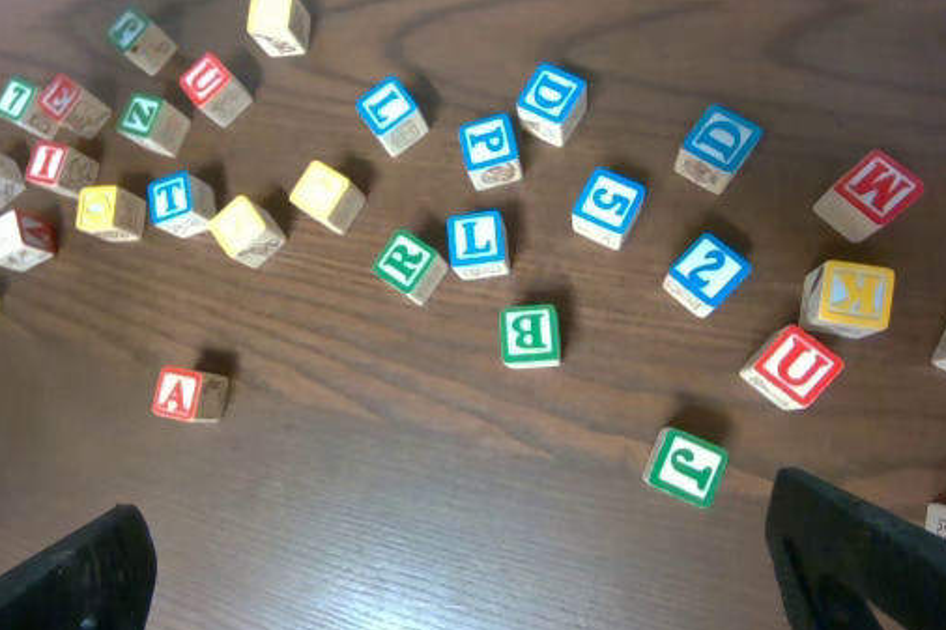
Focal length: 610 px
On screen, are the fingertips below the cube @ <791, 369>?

yes

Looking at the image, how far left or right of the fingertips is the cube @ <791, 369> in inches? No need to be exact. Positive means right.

7

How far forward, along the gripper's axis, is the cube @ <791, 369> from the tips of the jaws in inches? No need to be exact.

7

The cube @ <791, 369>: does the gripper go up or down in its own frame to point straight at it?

down

